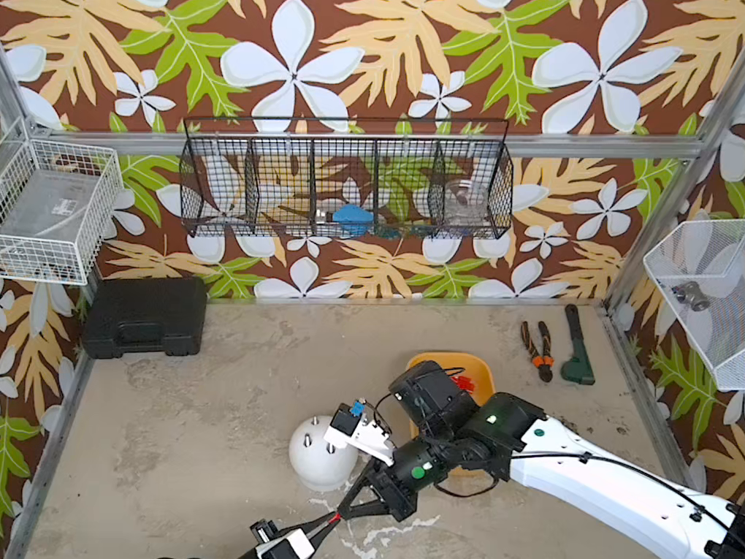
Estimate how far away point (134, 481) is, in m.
0.957
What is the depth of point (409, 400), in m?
0.622
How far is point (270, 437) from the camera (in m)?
1.012
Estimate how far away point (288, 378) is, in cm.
110.1
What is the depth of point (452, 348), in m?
1.157
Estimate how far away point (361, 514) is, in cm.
68.0
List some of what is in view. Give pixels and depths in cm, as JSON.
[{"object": "green pipe wrench", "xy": [578, 368], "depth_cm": 110.2}, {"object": "orange handled pliers", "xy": [544, 362], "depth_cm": 111.0}, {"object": "white mesh basket", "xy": [717, 275], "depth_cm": 91.6}, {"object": "black plastic tool case", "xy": [151, 316], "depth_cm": 120.6}]
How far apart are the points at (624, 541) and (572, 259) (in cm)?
82.7
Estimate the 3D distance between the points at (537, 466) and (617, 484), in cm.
6.9
